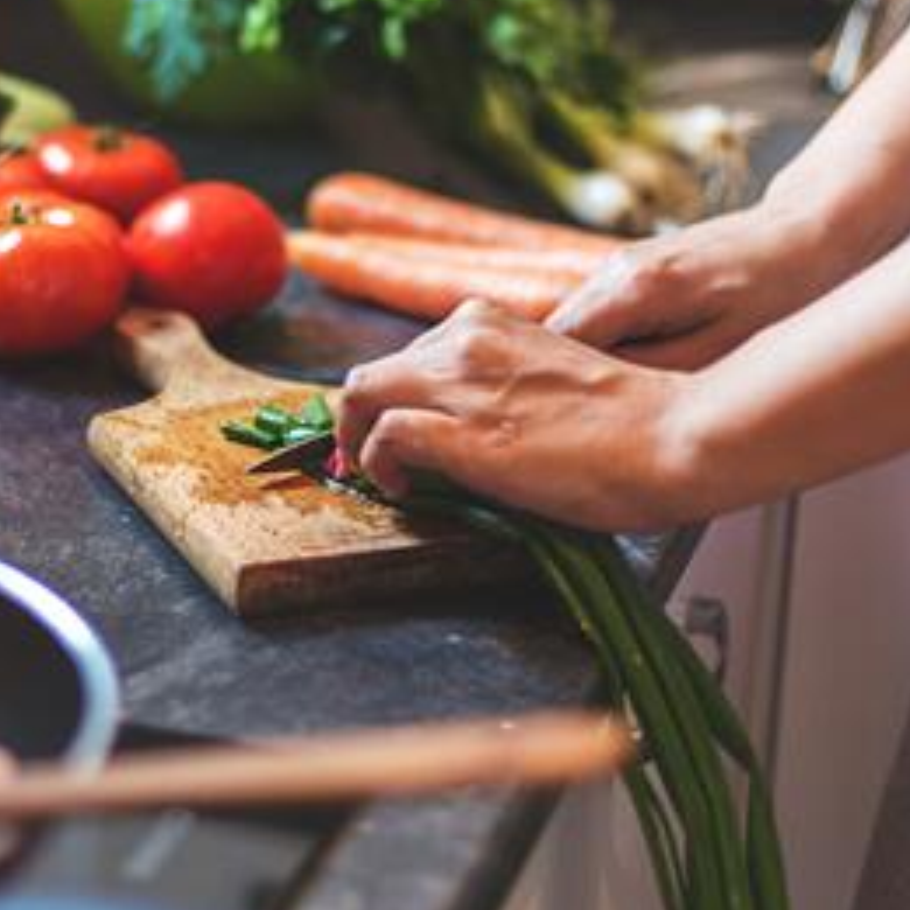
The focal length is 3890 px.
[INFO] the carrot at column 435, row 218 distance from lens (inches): 78
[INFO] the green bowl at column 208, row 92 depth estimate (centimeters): 214
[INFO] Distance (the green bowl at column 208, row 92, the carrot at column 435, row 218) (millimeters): 225
